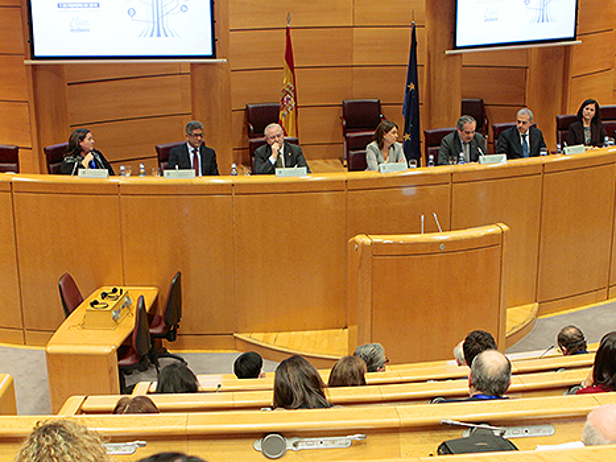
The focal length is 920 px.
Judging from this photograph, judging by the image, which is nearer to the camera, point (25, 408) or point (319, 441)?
point (319, 441)

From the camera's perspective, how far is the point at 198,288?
6.60 meters

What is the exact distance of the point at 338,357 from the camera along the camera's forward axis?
244 inches

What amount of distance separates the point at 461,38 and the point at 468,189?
2635 mm

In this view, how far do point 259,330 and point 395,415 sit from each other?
12.5 ft

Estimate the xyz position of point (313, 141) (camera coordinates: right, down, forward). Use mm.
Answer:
(63, -1039, 10721)

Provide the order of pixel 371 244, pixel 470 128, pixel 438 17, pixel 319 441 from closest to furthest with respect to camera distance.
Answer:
1. pixel 319 441
2. pixel 371 244
3. pixel 470 128
4. pixel 438 17

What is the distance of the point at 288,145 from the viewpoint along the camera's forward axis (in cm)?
731

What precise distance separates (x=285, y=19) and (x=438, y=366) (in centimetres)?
589

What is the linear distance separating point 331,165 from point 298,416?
7690mm

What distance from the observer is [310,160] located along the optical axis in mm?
10777

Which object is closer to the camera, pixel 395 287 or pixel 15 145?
pixel 395 287

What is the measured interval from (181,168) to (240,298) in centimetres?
137

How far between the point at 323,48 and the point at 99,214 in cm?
469

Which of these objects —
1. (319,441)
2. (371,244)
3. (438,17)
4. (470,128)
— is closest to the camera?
(319,441)

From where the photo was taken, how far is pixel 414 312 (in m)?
5.95

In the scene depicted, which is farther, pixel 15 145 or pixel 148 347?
pixel 15 145

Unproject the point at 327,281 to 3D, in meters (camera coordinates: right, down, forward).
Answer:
(0.14, 0.37, 6.61)

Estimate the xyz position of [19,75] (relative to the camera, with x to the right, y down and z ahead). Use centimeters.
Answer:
(-262, -140, 841)

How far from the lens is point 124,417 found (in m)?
3.00

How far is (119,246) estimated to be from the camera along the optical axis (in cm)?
656

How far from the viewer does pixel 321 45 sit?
34.2ft

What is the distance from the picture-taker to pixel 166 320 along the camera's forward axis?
6193mm
